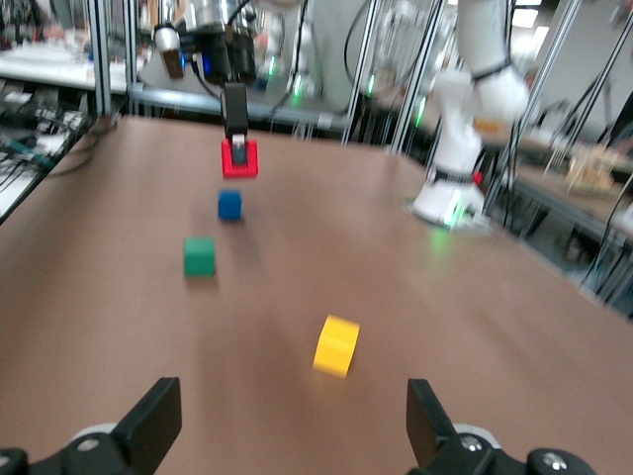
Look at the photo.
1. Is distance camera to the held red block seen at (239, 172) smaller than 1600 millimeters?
yes
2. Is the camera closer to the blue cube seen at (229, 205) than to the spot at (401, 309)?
no
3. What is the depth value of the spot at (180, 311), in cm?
~58.6 centimeters
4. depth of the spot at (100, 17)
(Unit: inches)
~48.0 inches
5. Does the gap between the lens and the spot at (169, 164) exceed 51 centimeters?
yes
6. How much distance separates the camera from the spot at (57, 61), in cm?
~210.0 centimeters
